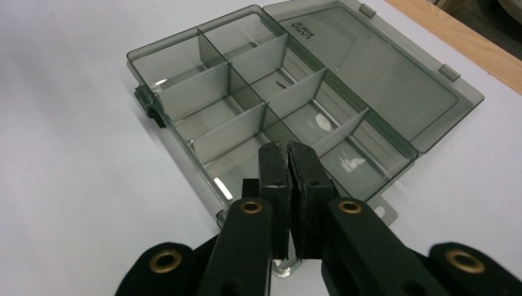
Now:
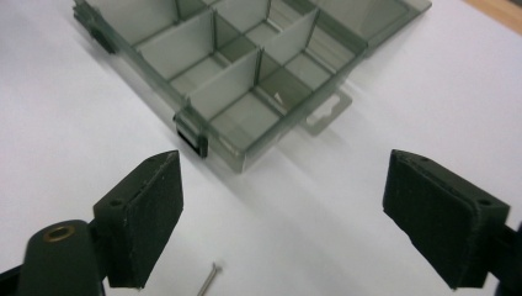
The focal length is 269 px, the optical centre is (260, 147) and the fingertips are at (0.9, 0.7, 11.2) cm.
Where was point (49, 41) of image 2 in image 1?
[108, 107]
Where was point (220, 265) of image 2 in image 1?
out of view
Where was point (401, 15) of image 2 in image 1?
[451, 106]
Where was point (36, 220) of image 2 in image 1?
out of view
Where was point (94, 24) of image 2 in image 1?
[152, 105]
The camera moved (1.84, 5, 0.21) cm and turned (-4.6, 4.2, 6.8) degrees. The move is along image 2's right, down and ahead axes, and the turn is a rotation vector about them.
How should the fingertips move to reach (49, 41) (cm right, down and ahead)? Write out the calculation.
Match in image 1: (108, 107)
Lens distortion: small
Without the rotation = (108, 107) rotated by (4.6, -4.2, -6.8) degrees = (73, 103)
Disparity in y = 103 − 41 = 62 px
Pixels from centre = 103 − 147 = -44 px
Depth = (focal length × move down − pixels from centre × move ahead) / disparity = (269 × 5 − (-44) × 0.21) / 62 = (1345 − (-9.24)) / 62 = 1354.24 / 62 = 21.8 cm
Right of the camera ≈ -17.3 cm
Down from the camera ≈ -8.7 cm
Offset = (right, down, depth) − fingertips = (-17.3, -8.7, 21.8) − (0.9, 0.7, 11.2) = (-18.2, -9.4, 10.6) cm
Between the fingers? no
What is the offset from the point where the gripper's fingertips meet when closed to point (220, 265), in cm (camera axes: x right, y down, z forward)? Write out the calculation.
Match in image 1: out of view, so can't triangulate
Depth by eye ≈ 15.7 cm
Right of the camera = (x − centre x) × depth / focal length = (220 − 260) × 15.7 / 269 = -2.3 cm
Down from the camera = (y − centre y) × depth / focal length = (265 − 147) × 15.7 / 269 = 6.9 cm
Offset = (right, down, depth) − fingertips = (-2.3, 6.9, 15.7) − (0.9, 0.7, 11.2) = (-3.2, 6.2, 4.5) cm
Between the fingers? no
